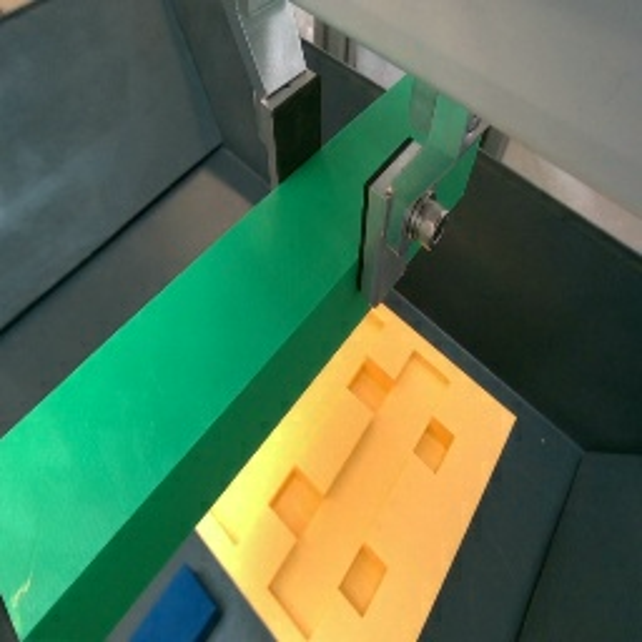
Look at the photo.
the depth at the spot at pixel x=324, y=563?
About 30 cm from the camera.
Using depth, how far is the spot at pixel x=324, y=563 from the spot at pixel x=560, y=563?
About 20 cm apart.
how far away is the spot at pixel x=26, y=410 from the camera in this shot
40 cm.
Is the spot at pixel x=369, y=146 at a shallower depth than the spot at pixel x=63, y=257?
Yes.
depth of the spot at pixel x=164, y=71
Maybe 52 cm.
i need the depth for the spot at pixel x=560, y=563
Approximately 33 cm.
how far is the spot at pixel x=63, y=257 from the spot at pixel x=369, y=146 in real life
Estimated: 45 cm.
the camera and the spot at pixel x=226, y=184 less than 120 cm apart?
Yes.
